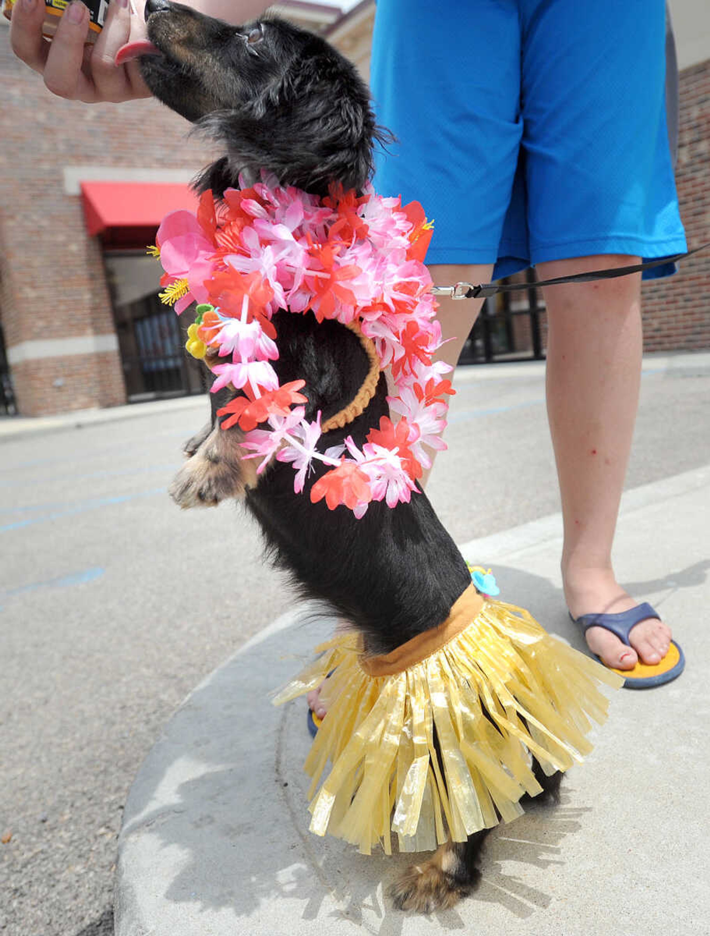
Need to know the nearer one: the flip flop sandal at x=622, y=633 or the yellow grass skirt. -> The yellow grass skirt.
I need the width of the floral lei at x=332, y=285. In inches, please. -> 7.6 inches.
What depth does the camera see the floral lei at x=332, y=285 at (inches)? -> 27.4 inches.
